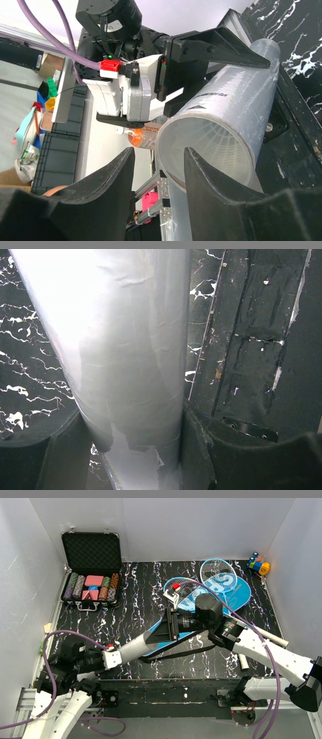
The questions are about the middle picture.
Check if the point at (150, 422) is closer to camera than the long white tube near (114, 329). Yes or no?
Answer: no
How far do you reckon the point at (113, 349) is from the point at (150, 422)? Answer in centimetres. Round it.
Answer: About 4 centimetres.
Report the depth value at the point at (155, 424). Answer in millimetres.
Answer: 94 millimetres, roughly.
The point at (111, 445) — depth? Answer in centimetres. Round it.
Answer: Estimated at 10 centimetres.
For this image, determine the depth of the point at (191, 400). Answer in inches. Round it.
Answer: Somewhere near 12 inches.
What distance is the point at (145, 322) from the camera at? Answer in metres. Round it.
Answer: Roughly 0.07 metres.
